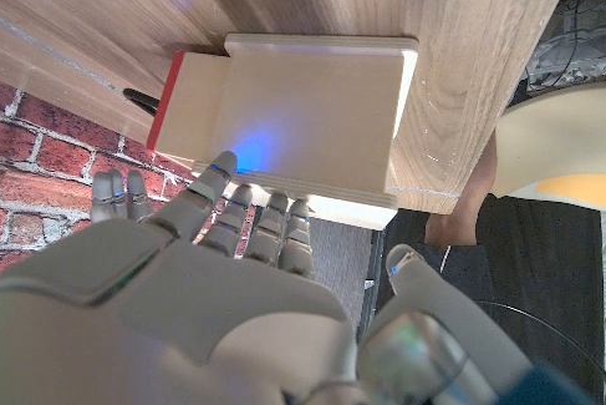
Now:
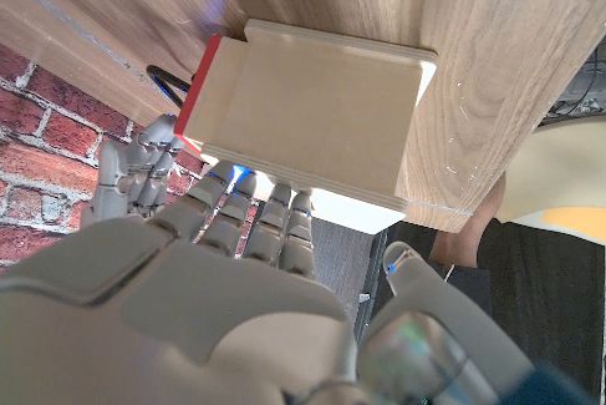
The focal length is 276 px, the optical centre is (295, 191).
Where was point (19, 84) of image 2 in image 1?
[8, 112]
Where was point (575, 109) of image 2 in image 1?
[560, 79]
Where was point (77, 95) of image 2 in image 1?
[67, 117]
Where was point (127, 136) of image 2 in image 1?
[120, 151]
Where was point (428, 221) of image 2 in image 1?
[420, 205]
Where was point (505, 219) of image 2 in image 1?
[501, 194]
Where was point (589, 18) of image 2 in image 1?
[525, 19]
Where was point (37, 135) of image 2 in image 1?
[32, 160]
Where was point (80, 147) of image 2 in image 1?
[74, 168]
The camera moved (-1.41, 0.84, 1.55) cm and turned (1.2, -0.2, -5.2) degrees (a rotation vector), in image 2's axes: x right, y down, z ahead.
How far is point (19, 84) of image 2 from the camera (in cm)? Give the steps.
In image 1: (8, 112)
Lens distortion: small, but non-square pixels can throw off triangulation
Estimated depth ~ 48.6 cm
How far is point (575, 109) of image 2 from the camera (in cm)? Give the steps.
In image 1: (560, 79)
Lens distortion: small, but non-square pixels can throw off triangulation
Estimated depth ~ 113.2 cm
